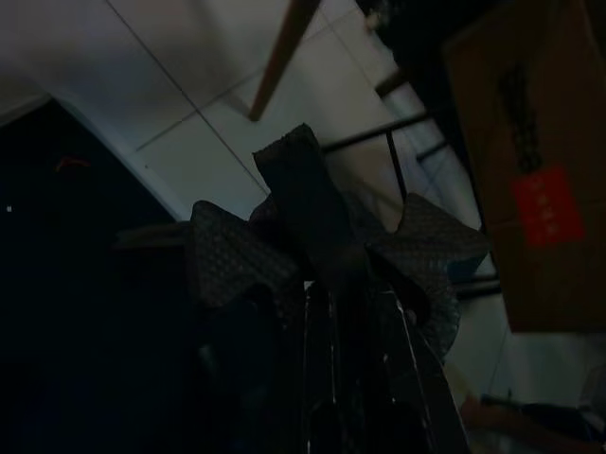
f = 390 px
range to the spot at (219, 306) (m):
0.097
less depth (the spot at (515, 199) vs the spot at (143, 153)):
spot at (515, 199)
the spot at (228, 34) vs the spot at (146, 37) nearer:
spot at (146, 37)
